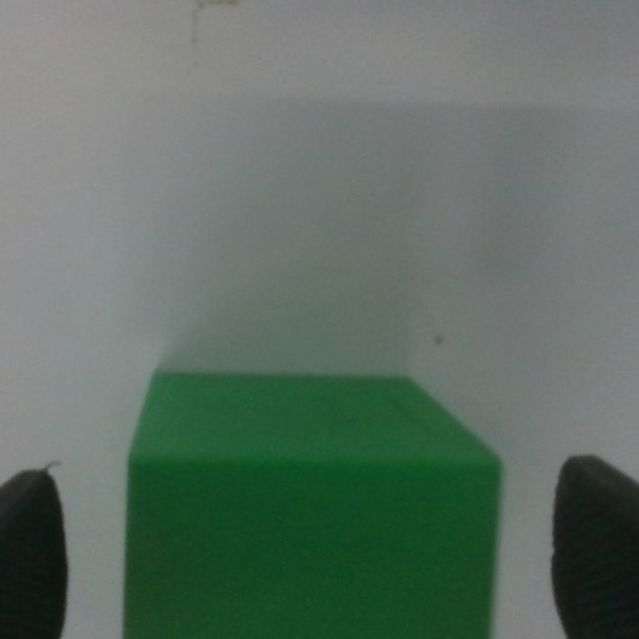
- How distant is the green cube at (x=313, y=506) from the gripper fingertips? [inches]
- 0.3 inches
